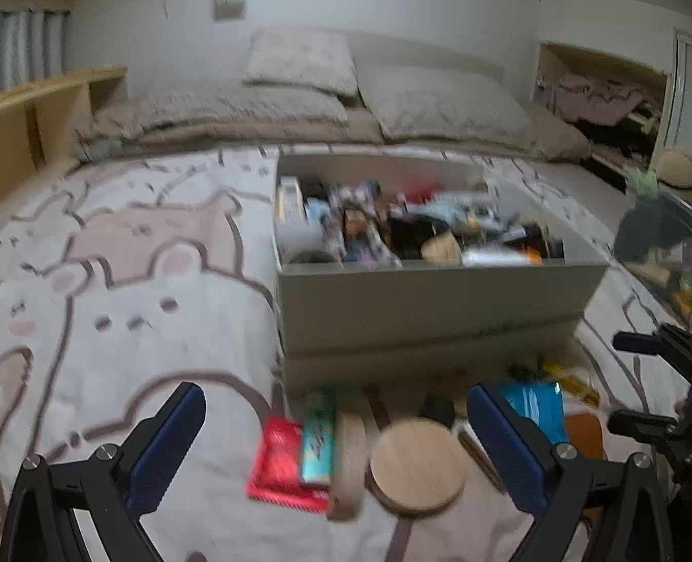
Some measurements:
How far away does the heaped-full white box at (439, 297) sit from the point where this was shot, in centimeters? around 19.7cm
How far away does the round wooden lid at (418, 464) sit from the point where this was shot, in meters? around 0.174m
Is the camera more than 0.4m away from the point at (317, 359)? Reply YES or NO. NO
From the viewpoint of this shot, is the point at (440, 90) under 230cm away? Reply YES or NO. YES
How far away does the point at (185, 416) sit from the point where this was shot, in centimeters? around 8.7cm
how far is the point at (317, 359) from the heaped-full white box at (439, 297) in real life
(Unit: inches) around 3.6in
